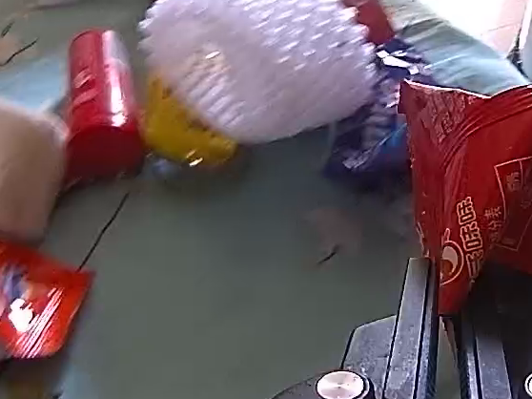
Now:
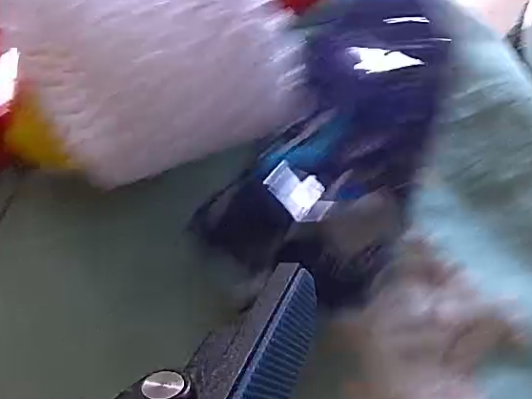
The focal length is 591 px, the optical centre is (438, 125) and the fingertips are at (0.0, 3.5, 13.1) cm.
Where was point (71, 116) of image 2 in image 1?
[212, 107]
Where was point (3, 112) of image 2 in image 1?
[126, 123]
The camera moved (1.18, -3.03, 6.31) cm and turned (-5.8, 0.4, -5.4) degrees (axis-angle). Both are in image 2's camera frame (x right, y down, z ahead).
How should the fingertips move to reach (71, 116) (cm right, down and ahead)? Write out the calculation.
In image 1: (212, 107)
Lens distortion: too large to triangulate
Depth by eye: about 12.4 cm
Right of the camera: about -9.0 cm
Down from the camera: about -0.2 cm
From the fingertips = (right, down, depth) - fingertips = (-9.0, -0.2, 12.4) - (0.0, 3.5, 13.1) = (-9.0, -3.7, -0.7) cm
Would closing now pinch that exact spot? no
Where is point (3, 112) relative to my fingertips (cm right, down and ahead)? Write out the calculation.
In image 1: (126, 123)
Lens distortion: too large to triangulate
Depth by eye: about 15.2 cm
Right of the camera: about -14.0 cm
Down from the camera: about -0.4 cm
From the fingertips = (right, down, depth) - fingertips = (-14.0, -0.4, 15.2) - (0.0, 3.5, 13.1) = (-14.0, -3.9, 2.1) cm
Would closing now pinch that exact spot? no
